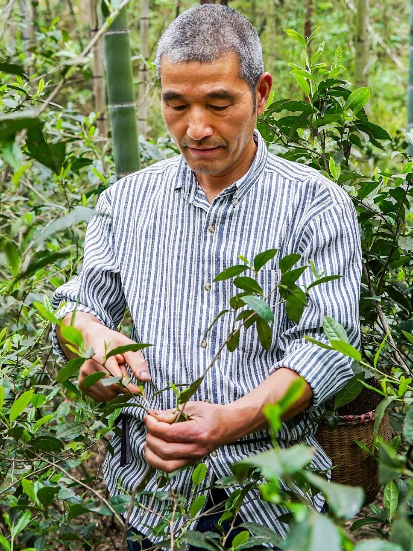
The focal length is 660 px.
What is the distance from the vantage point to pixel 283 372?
1.34m

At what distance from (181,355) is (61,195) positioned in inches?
54.7

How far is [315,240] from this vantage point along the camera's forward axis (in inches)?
56.7

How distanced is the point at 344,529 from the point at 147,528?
90 cm

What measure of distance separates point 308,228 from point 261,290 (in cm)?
41

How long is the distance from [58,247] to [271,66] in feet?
10.4

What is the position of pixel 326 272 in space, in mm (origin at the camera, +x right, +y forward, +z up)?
(257, 1408, 6)

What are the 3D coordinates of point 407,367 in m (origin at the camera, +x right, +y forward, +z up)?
(0.46, 1.50, -0.21)

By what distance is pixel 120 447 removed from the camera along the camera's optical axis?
63.8 inches

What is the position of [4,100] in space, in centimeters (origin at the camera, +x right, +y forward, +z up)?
(-38, 122, 33)

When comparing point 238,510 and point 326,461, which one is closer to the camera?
point 238,510

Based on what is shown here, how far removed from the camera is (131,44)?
8494mm

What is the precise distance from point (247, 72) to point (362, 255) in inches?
22.7

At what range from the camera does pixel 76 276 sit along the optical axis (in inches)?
67.8

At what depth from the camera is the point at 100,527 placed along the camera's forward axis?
7.33 ft

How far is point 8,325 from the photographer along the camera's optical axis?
7.53 ft

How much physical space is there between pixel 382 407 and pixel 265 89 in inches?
33.4

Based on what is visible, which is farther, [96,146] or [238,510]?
[96,146]

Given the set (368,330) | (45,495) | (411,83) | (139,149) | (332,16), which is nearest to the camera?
(45,495)

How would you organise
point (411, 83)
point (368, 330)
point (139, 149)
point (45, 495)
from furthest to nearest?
point (411, 83) > point (139, 149) > point (368, 330) > point (45, 495)

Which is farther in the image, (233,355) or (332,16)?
(332,16)

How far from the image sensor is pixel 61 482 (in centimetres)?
177

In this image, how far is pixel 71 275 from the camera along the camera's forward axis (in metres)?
1.84
